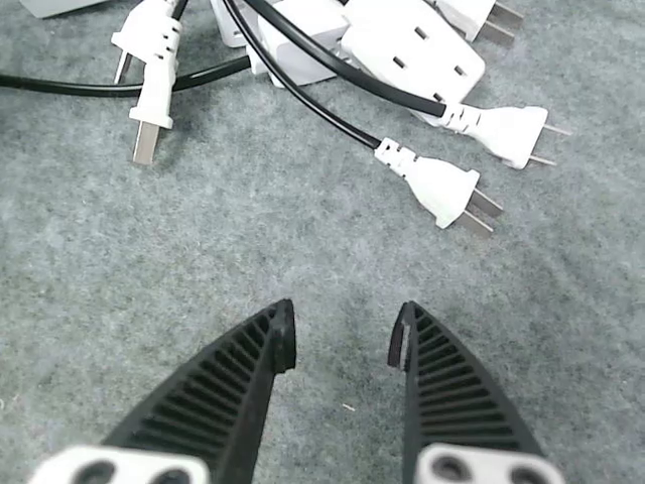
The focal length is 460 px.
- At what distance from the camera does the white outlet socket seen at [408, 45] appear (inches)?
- 7.8in or so.
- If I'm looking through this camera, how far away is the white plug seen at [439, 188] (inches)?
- Roughly 7.2in.
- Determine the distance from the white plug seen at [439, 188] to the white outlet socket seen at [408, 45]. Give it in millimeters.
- It's about 65mm.
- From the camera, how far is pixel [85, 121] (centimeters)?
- About 20.7cm from the camera.
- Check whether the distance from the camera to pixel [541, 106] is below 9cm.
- no
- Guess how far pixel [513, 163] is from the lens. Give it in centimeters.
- Approximately 19.6cm.
